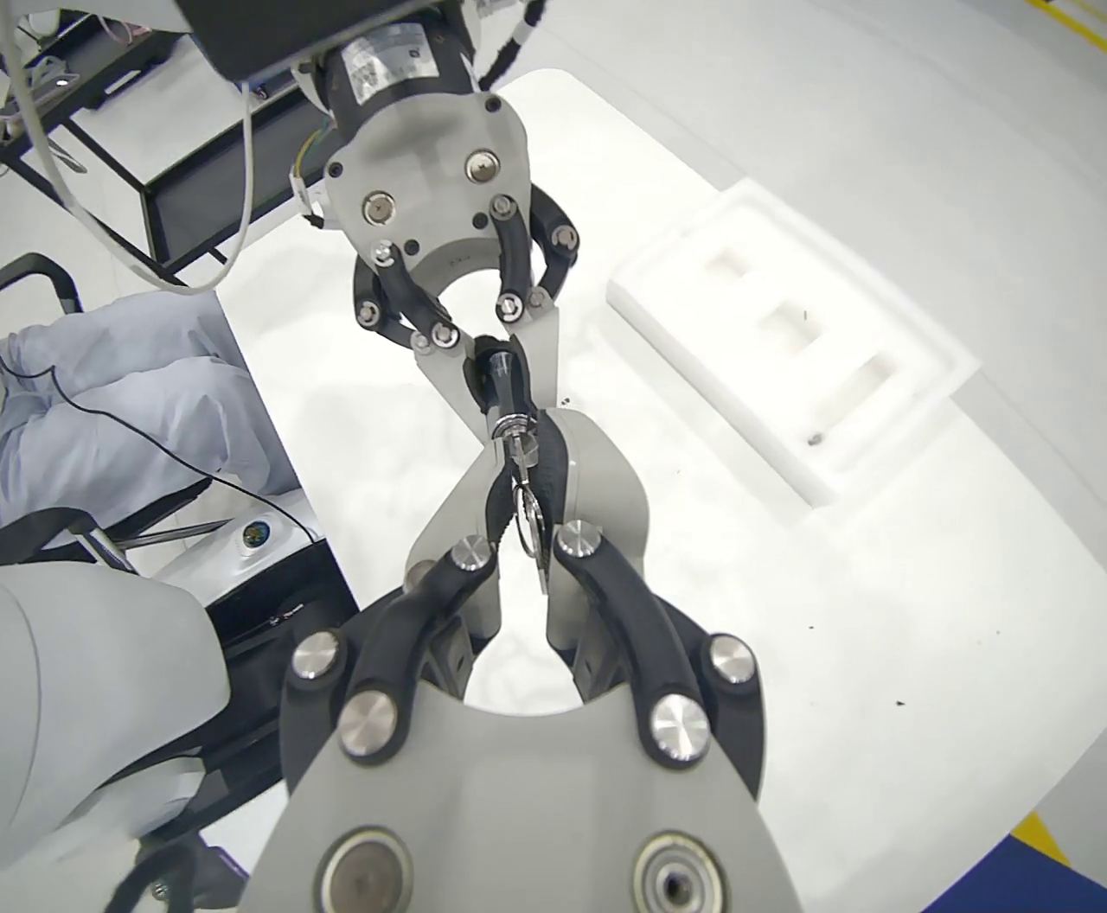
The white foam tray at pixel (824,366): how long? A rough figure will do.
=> approximately 317 mm
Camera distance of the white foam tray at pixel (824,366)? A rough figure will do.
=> approximately 392 mm
